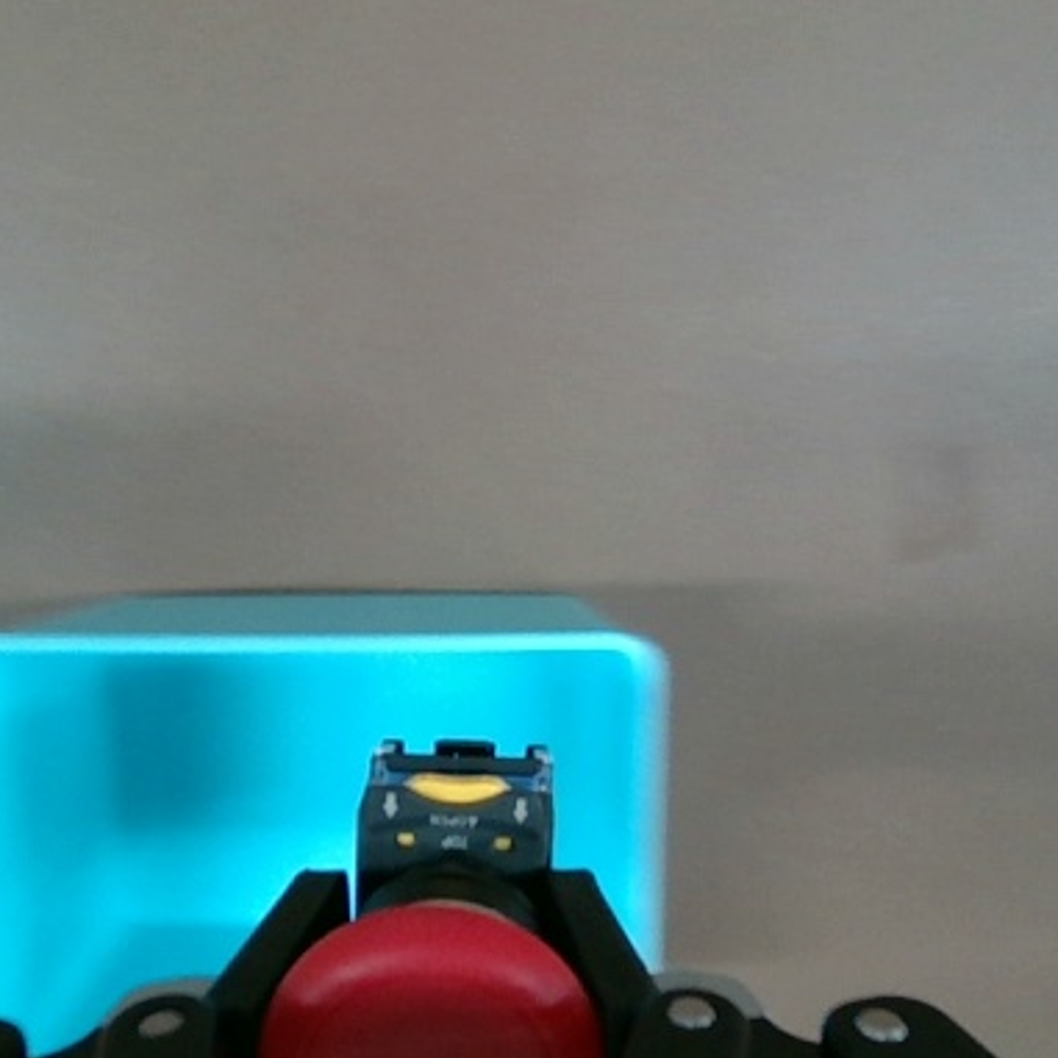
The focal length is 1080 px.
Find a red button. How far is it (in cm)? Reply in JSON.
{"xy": [434, 1048], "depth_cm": 11.7}
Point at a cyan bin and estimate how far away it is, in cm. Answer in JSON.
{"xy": [151, 756], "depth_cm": 28.4}
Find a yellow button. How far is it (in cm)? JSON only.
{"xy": [440, 787], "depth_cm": 15.7}
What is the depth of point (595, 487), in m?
0.280
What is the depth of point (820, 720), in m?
0.292
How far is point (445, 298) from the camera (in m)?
0.271
